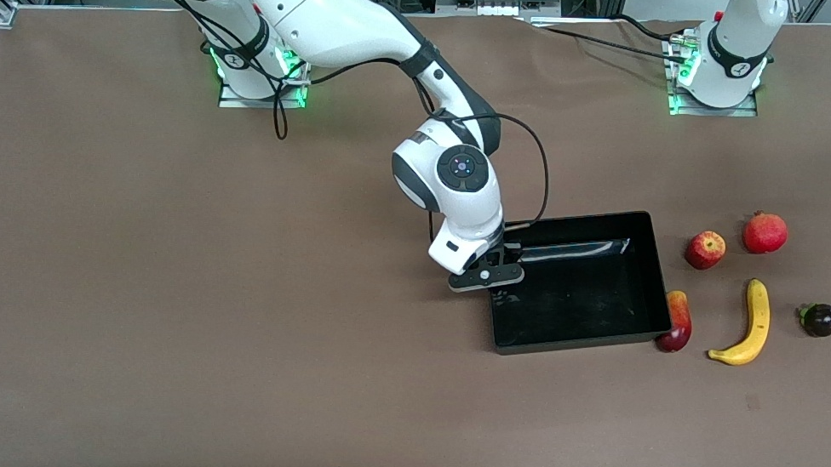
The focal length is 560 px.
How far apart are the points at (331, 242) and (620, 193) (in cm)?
61.8
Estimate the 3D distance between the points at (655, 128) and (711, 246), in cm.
32.8
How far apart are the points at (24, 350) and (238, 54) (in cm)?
72.0
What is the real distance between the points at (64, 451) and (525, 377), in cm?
85.7
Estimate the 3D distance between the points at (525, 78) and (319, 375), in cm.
79.1
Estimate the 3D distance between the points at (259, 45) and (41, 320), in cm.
70.4
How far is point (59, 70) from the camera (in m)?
1.287
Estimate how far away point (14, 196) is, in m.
1.185
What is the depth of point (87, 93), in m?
1.268
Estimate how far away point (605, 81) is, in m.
1.271
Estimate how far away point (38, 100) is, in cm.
126.0
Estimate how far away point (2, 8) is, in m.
1.345
